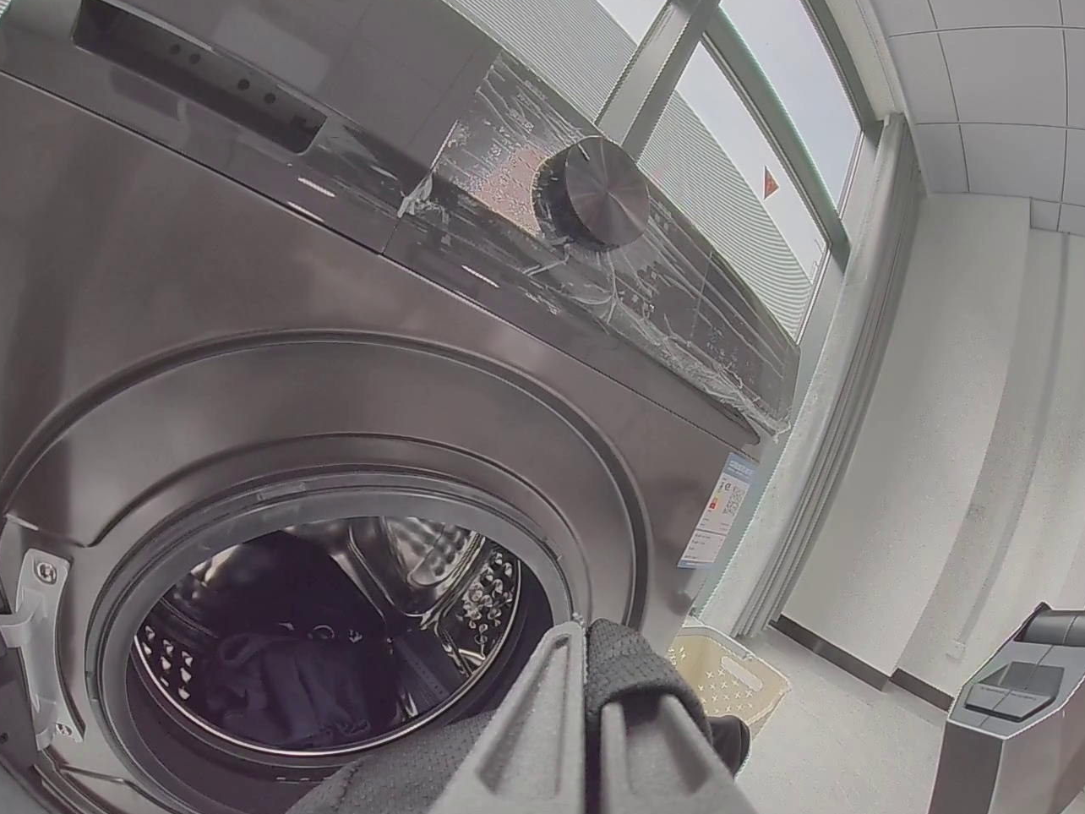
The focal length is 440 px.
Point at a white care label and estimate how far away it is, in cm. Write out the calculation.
Location: (738, 475)
Endpoints: (695, 567), (745, 459)
Apparent span = √((745 − 695)² + (567 − 459)²) = 119 px
Actual span ≈ 11.0 cm
Distance = focal length × actual span ÷ apparent span = 440 × 11.0 ÷ 119 = 40.7 cm
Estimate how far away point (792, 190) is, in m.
1.674
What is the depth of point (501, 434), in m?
0.237
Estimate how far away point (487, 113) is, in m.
0.176
